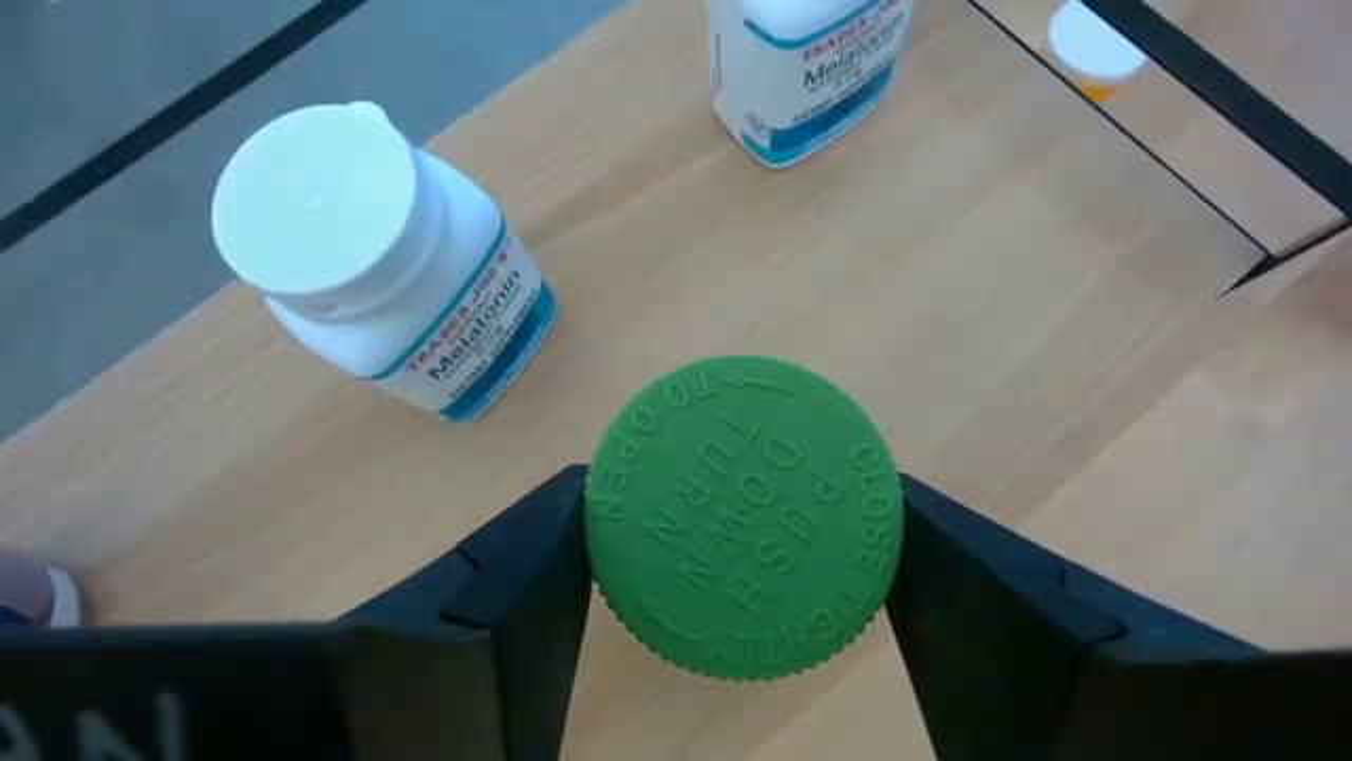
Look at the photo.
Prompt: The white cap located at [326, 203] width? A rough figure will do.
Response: 4 centimetres

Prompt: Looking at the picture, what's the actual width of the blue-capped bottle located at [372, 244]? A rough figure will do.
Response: 5 centimetres

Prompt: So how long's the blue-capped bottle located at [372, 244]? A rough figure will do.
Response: 9 centimetres

